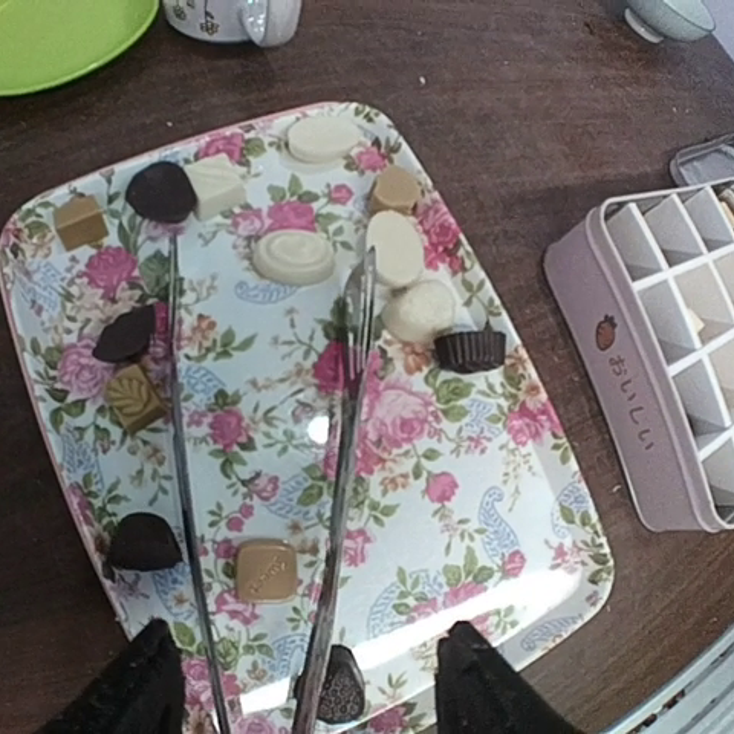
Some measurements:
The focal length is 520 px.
### In the picture, would the floral tray near (476, 523) be moved right or left to get to the green plate near (6, 46)?
left

### State whether the gripper appears to the left or right of the chocolate near (159, 194) in the photo.
right

### Without touching the camera, which way should the floral mug near (217, 22) be moved sideways so that it's centred horizontally in the frame?
right

### Which vertical direction in image space increases the gripper's clearance from the floral mug near (217, 22)?
down

### Picture-wise, does getting the floral tray near (476, 523) to the chocolate near (159, 194) require moving it down or up?
up

### To get to the floral tray near (476, 523), does the green plate near (6, 46) need to travel up or down in the frame?
down

